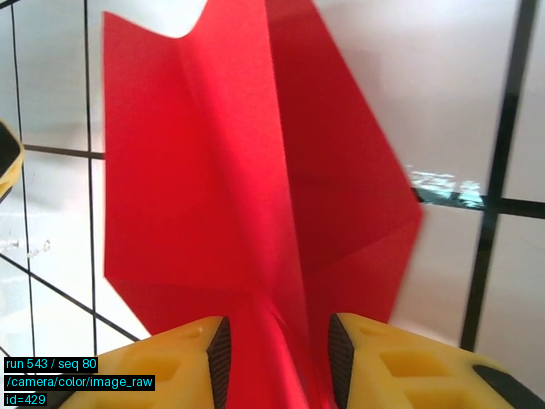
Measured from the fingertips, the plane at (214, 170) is 70 millimeters away.
